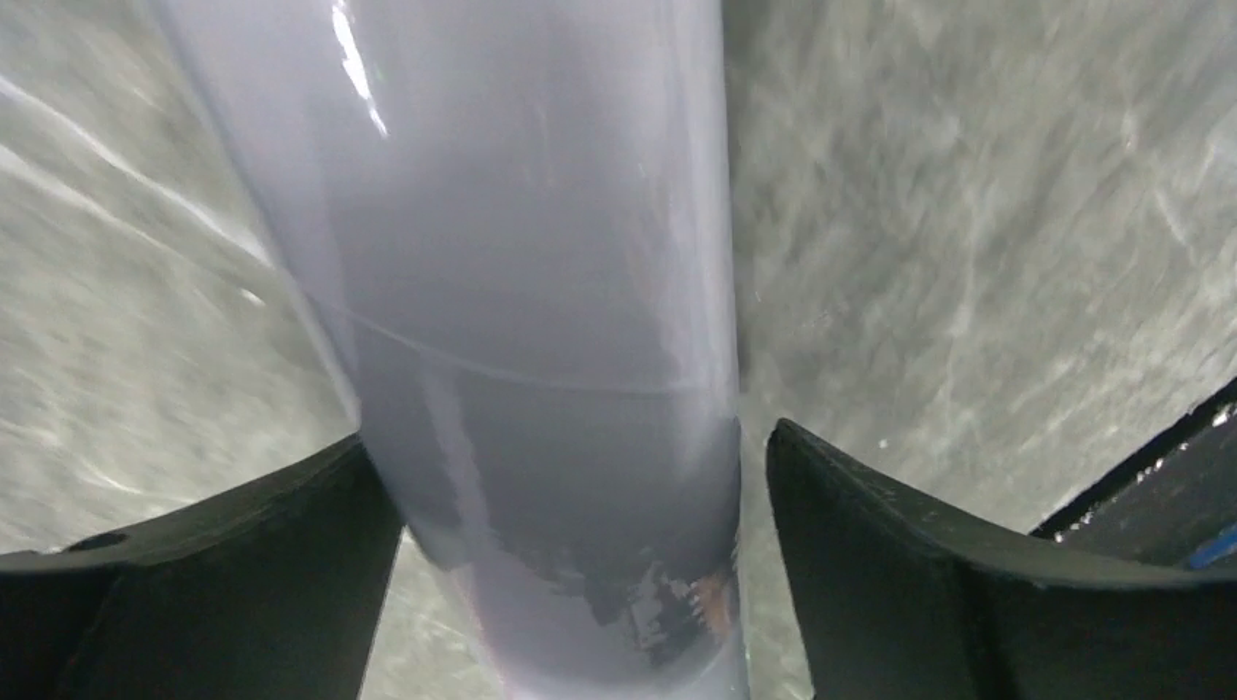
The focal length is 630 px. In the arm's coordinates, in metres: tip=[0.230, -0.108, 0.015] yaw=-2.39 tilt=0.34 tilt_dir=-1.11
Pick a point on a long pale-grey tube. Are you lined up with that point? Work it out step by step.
Long pale-grey tube: pixel (474, 142)
Spot straight below the gripper: (591, 427)
Gap right in the picture: about -0.018 m
Gap up in the picture: about 0.070 m
Picture right, in the arm's axes = (cos(yaw), sin(yaw)) = (cos(-2.39), sin(-2.39)) = (-0.731, -0.683)
Picture up, in the arm's axes = (-sin(yaw), cos(yaw)) = (0.683, -0.731)
Move = gap right * picture right + gap up * picture up = -0.018 * (-0.731, -0.683) + 0.070 * (0.683, -0.731) = (0.061, -0.039) m
Goal = tip + move = (0.230, -0.108) + (0.061, -0.039) = (0.291, -0.147) m
Distance to move = sqrt(0.061^2 + (-0.039)^2) = 0.072 m
Lined up (within 0.02 m)? 0.072 >= 0.02, so no
